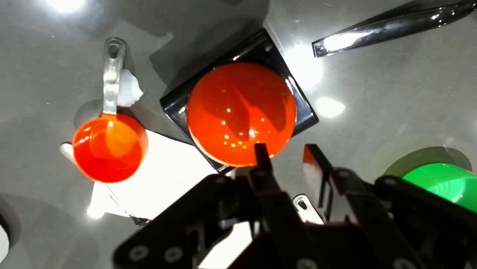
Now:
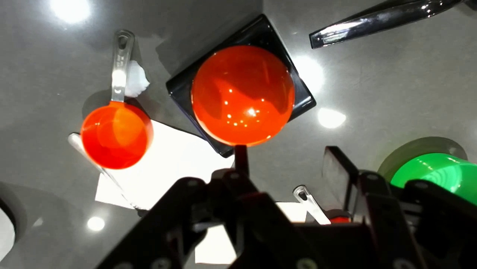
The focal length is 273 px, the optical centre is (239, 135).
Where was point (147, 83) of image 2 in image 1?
[141, 92]
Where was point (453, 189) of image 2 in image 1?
[455, 200]
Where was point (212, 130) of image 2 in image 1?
[209, 150]
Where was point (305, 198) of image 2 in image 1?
[305, 207]
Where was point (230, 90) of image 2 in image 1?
[228, 110]
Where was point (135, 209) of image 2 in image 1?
[131, 217]
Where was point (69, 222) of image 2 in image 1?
[63, 230]
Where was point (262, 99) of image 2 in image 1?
[262, 119]
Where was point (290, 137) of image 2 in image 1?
[290, 147]
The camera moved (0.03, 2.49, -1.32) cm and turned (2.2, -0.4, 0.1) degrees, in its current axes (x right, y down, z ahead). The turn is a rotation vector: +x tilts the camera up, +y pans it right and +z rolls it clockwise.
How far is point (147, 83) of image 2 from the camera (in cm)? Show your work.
Match in image 1: (141, 92)
Lens distortion: small
With the camera's turn undone = (141, 92) rotated by (-2.2, 0.4, -0.1) degrees = (144, 103)
Parallax in y = 103 - 83 = 20 px
Pixels from centre = 103 - 135 = -32 px
Depth = (focal length · move down - pixels from centre · move ahead) / parallax = (273 · 2.49 - (-32) · (-1.32)) / 20 = (679.77 - 42.24) / 20 = 637.53 / 20 = 31.9 cm
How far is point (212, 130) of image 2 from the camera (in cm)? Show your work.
Match in image 1: (209, 150)
Lens distortion: small
With the camera's turn undone = (209, 150) rotated by (-2.2, 0.4, -0.1) degrees = (211, 161)
Parallax in y = 161 - 130 = 31 px
Pixels from centre = 161 - 135 = 26 px
Depth = (focal length · move down - pixels from centre · move ahead) / parallax = (273 · 2.49 - 26 · (-1.32)) / 31 = (679.77 - (-34.32)) / 31 = 714.09 / 31 = 23.0 cm
